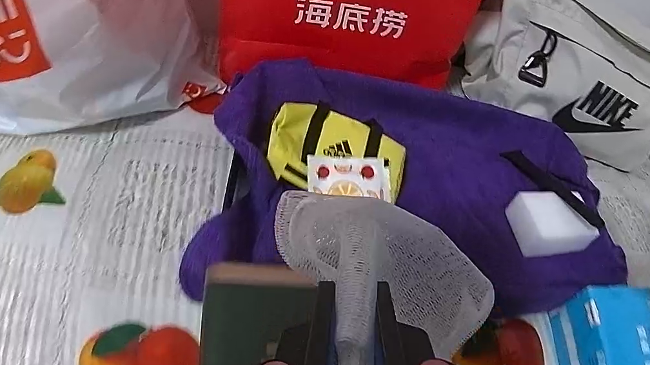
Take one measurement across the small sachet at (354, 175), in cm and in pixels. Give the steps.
Real size ≈ 6.5 cm
Edges: (306, 169), (393, 181)
Apparent size = √((393 − 306)² + (181 − 169)²) = 88 px
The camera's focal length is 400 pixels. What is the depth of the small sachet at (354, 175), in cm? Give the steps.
Depth = focal length × real size / apparent size = 400 × 6.5 / 88 = 29.5 cm
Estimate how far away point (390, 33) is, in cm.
33.2
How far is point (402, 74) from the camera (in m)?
0.369
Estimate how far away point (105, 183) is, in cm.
26.6
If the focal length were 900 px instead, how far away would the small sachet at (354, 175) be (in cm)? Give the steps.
Depth = focal length × real size / apparent size = 900 × 6.5 / 88 = 66.5 cm
